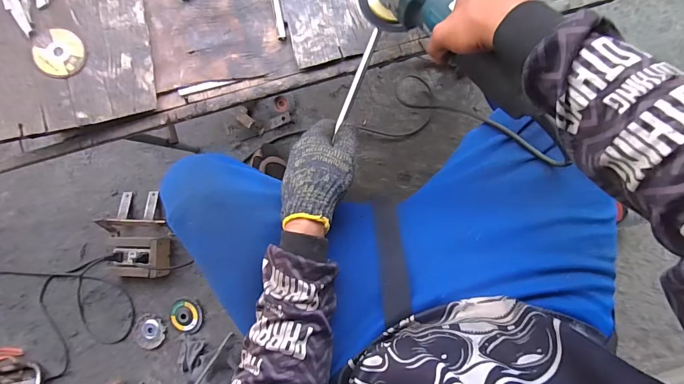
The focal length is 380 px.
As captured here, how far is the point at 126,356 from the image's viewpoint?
0.959 metres

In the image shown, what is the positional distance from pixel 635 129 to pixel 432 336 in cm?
23.0

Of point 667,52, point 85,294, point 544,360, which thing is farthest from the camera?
point 85,294

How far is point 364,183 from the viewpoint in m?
0.937

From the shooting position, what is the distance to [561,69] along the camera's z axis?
283mm

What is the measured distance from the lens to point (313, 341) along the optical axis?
385 mm

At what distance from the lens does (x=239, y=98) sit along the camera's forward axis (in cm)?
55.0

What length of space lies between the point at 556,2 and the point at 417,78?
15.41 inches

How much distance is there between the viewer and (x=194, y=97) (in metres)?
0.552

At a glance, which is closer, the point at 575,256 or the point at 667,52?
the point at 575,256

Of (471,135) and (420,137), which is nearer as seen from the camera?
(471,135)

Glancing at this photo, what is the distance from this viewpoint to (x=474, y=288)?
16.42 inches

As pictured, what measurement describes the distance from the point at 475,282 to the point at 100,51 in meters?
0.590

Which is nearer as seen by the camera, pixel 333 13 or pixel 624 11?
pixel 333 13

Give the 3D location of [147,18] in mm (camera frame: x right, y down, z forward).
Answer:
(-281, -251, 549)

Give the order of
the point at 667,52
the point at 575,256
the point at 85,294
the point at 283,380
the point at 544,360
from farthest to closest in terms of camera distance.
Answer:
1. the point at 85,294
2. the point at 667,52
3. the point at 575,256
4. the point at 283,380
5. the point at 544,360

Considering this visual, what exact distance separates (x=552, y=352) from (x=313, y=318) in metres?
0.211

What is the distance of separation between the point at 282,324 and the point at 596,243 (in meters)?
0.354

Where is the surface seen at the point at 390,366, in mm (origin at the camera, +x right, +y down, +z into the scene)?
(45, 160, 346)

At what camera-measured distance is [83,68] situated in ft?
1.777

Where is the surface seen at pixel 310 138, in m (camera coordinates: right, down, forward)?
(-0.036, -0.060, 0.431)

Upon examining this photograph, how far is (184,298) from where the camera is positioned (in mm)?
942

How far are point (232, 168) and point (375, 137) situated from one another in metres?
0.506
